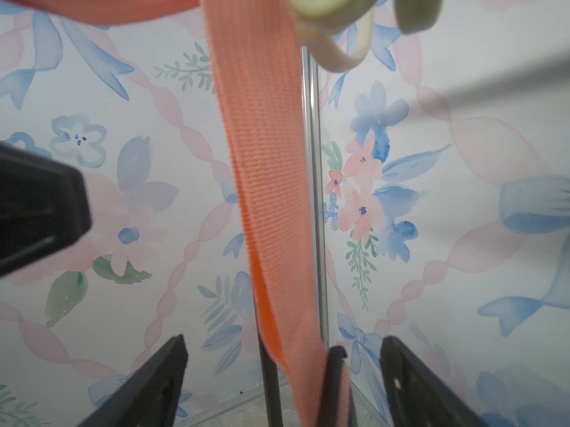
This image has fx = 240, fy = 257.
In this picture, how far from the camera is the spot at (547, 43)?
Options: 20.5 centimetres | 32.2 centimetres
20.5 centimetres
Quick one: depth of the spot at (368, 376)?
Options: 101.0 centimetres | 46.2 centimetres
46.2 centimetres
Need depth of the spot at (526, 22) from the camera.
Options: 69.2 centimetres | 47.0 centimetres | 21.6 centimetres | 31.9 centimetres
21.6 centimetres
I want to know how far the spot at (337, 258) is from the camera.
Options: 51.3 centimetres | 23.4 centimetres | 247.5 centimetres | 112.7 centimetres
51.3 centimetres
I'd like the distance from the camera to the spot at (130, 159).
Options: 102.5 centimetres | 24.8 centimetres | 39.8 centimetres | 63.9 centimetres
39.8 centimetres
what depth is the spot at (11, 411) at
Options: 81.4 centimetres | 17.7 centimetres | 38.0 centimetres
38.0 centimetres
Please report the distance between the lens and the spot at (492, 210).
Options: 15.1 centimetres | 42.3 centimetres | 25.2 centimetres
25.2 centimetres
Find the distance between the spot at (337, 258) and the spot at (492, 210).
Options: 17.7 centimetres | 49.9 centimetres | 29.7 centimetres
29.7 centimetres
